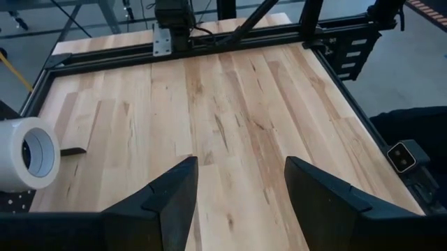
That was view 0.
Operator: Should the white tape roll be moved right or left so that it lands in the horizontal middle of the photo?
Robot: Right.
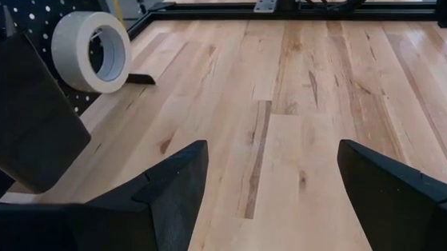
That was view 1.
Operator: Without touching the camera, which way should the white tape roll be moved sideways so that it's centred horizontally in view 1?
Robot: Right.
